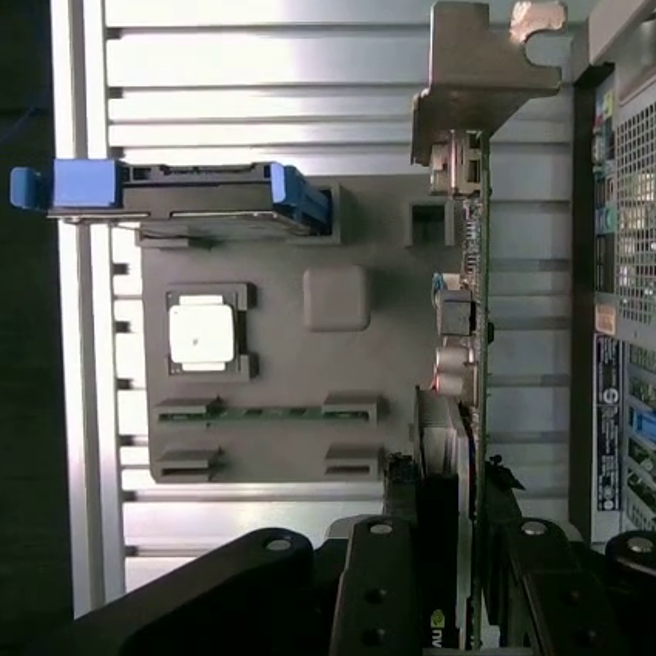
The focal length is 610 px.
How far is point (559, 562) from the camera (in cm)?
9.4
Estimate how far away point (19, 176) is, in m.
0.248
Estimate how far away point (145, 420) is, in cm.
42.1
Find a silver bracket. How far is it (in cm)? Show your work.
Pixel: (483, 74)
Edges: (429, 80), (558, 87)
Size in pixels = √((558 − 429)² + (87 − 80)²) = 129 px
Physical size ≈ 2.3 cm
Depth = focal length × physical size / size in pixels = 610 × 2.3 / 129 = 10.9 cm
